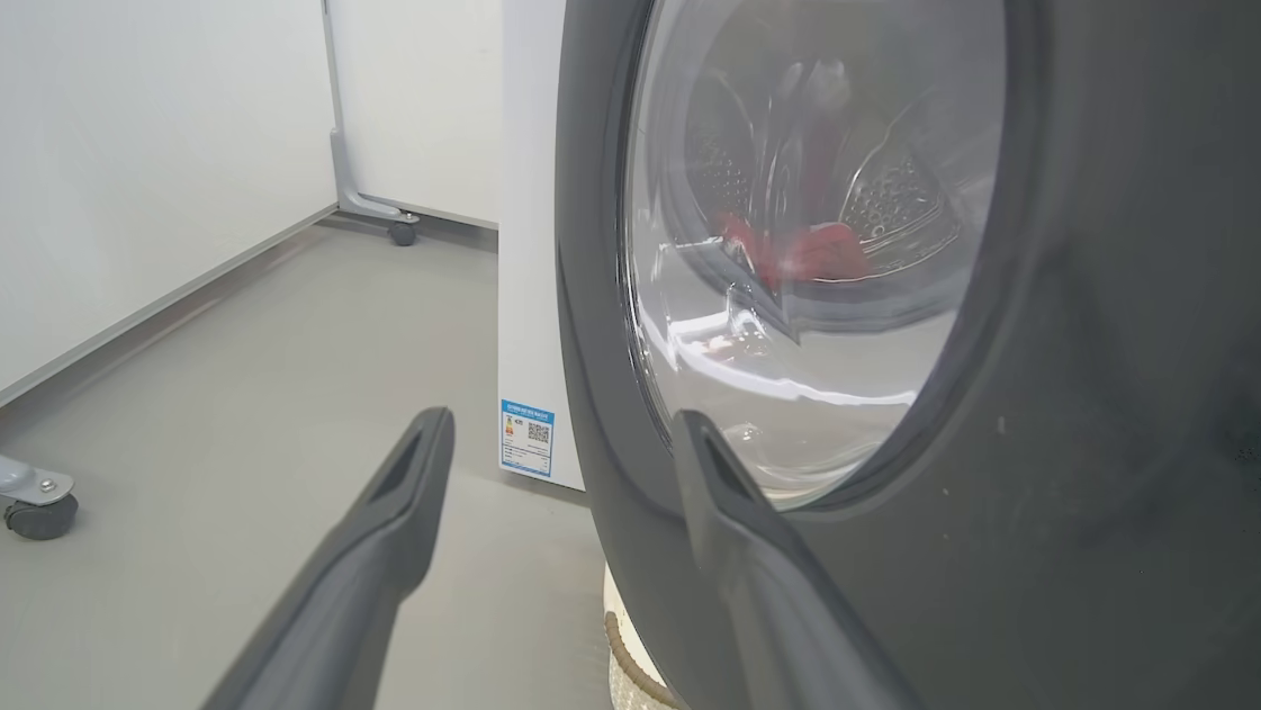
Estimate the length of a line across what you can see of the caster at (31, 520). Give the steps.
True size ~ 6.8 cm
Opposite edges: (6, 524), (73, 515)
Size in pixels = sqrt((73 - 6)**2 + (524 - 515)**2) = 68 px
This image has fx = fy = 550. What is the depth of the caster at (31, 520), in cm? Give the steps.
Depth = focal length * true size / size in pixels = 550 * 6.8 / 68 = 55.0 cm
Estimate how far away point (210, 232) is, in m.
0.926
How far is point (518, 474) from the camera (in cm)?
67.6
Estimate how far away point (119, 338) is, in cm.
83.5
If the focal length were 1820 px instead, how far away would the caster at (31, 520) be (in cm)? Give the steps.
Depth = focal length * true size / size in pixels = 1820 * 6.8 / 68 = 182.0 cm
